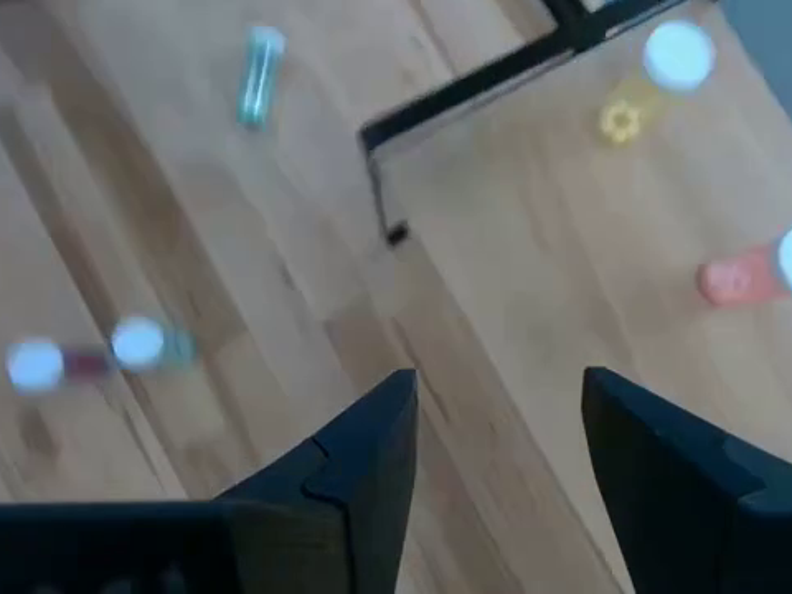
### If you removed whichever of the cap seen at 35,355 or the yellow bottle seen at 680,48 is further left in the image, which would remain?
the yellow bottle

### If this image had been mistakenly mirrored left-to-right, on which side of the cap seen at 35,355 would the yellow bottle seen at 680,48 appear, right or left?
left

### If a depth map placed the yellow bottle seen at 680,48 at the distance where the cap seen at 35,355 really is, would the mapped distance for the yellow bottle seen at 680,48 be too low or too high?
too high

